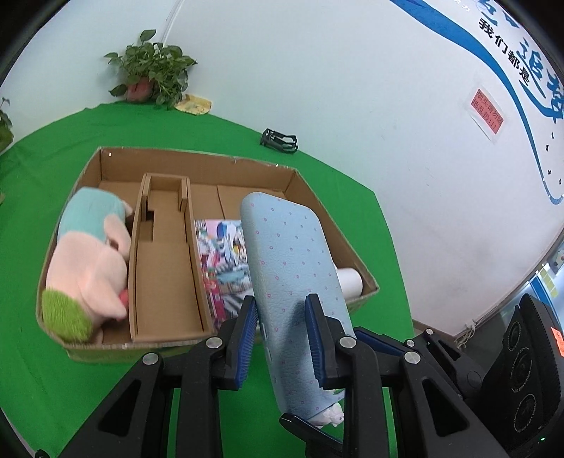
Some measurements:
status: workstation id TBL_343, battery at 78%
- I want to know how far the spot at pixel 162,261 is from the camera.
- 22.2 cm
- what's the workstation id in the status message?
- TBL_343
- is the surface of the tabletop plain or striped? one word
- plain
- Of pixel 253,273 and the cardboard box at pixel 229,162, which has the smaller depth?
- pixel 253,273
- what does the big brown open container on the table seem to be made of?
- cardboard
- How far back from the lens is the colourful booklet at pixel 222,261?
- 27.1 cm
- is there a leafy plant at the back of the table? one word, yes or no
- yes
